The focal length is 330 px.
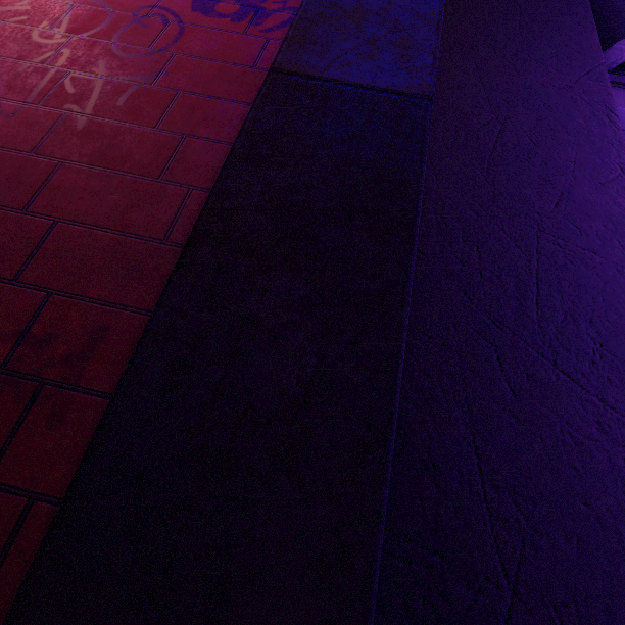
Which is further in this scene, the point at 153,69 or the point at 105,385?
the point at 153,69

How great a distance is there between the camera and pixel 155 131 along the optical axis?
262cm

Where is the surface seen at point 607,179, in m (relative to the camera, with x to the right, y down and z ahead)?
(3.44, -1.55, 3.78)

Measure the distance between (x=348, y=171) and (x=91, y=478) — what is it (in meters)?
2.05

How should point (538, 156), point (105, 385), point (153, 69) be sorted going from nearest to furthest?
point (105, 385) → point (153, 69) → point (538, 156)

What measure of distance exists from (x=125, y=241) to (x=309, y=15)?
248 centimetres

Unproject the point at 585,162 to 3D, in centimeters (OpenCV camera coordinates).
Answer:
(327, -179, 388)

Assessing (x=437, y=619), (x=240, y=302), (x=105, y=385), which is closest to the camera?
(x=240, y=302)

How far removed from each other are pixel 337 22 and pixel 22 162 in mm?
2714

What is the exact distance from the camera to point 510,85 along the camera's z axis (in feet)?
14.7

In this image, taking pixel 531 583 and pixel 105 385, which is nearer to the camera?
pixel 105 385

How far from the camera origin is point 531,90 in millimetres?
4452

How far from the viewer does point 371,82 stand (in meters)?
2.46

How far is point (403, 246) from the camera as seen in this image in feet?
6.01

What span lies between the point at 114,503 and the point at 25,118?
3.04 m

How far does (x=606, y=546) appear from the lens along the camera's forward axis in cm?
224

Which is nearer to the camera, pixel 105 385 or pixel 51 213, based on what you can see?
pixel 105 385

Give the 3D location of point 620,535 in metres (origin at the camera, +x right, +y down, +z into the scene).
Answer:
(2.20, 1.59, 2.27)

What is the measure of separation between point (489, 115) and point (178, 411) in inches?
195

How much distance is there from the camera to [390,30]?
277 cm

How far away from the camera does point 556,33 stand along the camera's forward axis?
5.10 m

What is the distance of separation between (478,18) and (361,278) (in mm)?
6126

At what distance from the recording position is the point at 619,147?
13.2 ft
